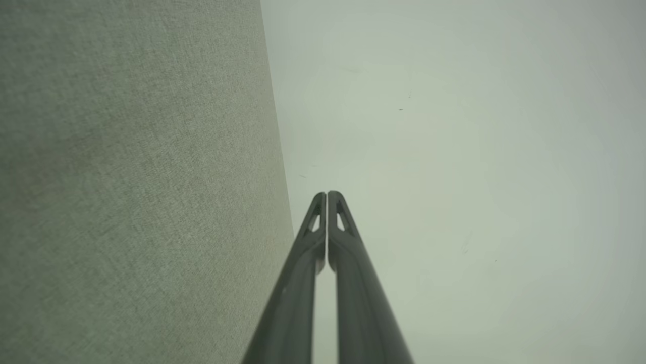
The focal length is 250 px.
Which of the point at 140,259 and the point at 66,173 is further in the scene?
the point at 140,259

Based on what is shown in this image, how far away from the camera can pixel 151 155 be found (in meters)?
0.161

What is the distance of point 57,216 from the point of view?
0.359ft

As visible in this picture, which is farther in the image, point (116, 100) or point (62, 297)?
point (116, 100)

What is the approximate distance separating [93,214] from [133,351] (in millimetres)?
92

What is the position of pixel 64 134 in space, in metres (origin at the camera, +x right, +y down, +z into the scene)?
(-0.125, -0.028, 0.111)

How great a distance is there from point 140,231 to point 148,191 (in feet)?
0.088

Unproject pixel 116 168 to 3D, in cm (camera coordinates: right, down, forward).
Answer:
(-12.2, -1.4, 13.9)

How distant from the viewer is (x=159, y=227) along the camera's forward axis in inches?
6.58

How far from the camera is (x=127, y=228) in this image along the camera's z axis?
147mm

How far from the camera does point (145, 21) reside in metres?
0.154

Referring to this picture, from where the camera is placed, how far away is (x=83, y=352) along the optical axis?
12.0 cm

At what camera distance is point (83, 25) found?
0.380 ft

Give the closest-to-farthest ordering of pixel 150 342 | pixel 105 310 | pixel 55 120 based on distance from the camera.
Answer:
pixel 55 120, pixel 105 310, pixel 150 342

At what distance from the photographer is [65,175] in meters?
0.112

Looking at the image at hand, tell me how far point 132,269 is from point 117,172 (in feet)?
0.200

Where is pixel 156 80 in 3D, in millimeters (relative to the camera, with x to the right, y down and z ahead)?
(-115, -76, 163)

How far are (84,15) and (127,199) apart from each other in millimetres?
100

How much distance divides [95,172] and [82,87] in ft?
0.144

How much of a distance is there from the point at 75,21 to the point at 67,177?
0.255 ft

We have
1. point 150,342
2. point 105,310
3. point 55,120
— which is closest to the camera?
point 55,120

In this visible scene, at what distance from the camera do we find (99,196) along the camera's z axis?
0.129 m
